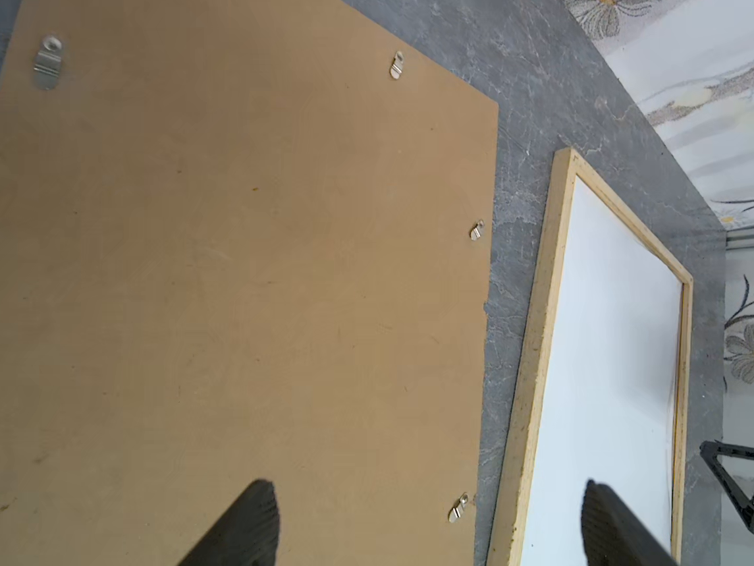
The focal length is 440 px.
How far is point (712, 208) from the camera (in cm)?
84.0
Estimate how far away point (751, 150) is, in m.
0.691
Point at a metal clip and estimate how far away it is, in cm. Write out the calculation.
Position in the image: (47, 66)
Edges: (45, 89), (49, 36)
Apparent span = √((49 - 45)² + (89 - 36)²) = 53 px
True span ≈ 2.2 cm
Depth = focal length × true span / apparent span = 440 × 2.2 / 53 = 18.3 cm
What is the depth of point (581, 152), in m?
0.492
